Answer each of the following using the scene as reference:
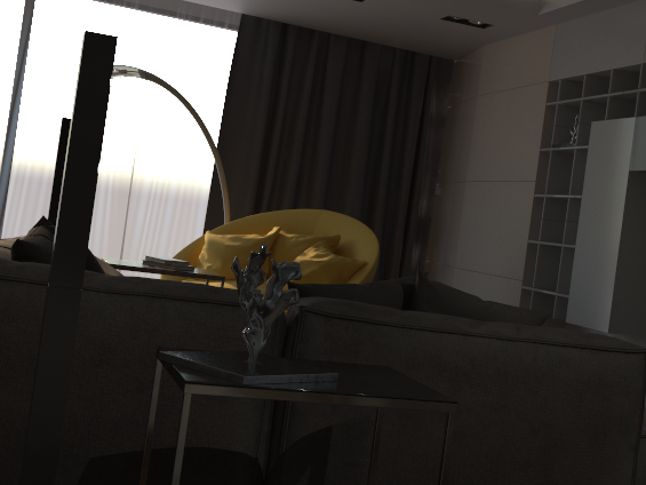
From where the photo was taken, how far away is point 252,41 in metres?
8.35

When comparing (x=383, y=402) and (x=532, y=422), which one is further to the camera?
(x=532, y=422)

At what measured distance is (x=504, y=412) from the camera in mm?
2775

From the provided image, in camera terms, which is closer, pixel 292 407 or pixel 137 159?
pixel 292 407

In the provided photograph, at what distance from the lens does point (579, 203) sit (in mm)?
6440

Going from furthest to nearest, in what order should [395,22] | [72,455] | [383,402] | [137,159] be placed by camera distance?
[137,159] > [395,22] > [72,455] > [383,402]

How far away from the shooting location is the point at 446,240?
840 cm

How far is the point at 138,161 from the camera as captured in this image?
8408mm

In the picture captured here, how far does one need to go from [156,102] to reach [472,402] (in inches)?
244

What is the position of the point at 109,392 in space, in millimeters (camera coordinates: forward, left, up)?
(2646, 549, -386)

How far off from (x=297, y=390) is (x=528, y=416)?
0.94m

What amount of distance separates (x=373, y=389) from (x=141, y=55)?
260 inches

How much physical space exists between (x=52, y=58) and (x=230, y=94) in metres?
1.43

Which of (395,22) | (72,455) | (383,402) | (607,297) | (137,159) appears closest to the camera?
(383,402)

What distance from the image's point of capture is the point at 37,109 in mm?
8079

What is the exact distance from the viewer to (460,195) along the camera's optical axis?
8141mm

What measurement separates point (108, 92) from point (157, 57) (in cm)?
627

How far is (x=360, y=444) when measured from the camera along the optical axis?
2.73 metres

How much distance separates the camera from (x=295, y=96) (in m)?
8.56

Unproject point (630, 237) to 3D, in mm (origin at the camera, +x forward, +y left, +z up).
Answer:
(5830, -1812, 29)

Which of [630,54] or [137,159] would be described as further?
[137,159]

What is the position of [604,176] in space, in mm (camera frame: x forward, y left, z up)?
(6052, -1721, 401)

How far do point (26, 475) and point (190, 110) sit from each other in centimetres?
516
